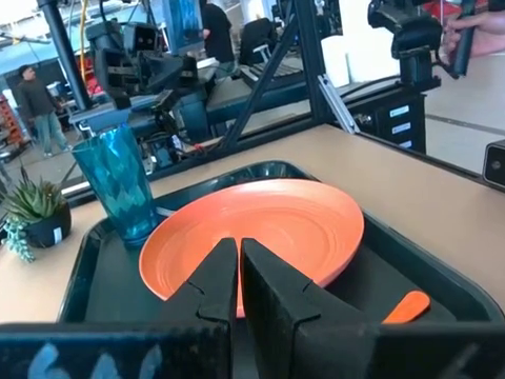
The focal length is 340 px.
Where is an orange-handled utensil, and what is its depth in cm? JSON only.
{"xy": [416, 301], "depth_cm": 28.7}
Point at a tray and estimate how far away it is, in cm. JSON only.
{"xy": [391, 268], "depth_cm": 33.3}
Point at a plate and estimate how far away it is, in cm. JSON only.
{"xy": [296, 214], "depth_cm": 45.1}
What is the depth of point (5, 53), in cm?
481.4
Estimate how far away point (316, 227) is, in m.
0.413
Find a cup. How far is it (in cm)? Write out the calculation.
Pixel: (106, 156)
Edge pixels: (99, 200), (145, 175)
Size in pixels = √((145 − 99)² + (200 − 175)²) = 52 px
True size ≈ 8.0 cm
Distance from the camera = focal length × true size / size in pixels = 340 × 8.0 / 52 = 52.3 cm
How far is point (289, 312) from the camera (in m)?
0.061
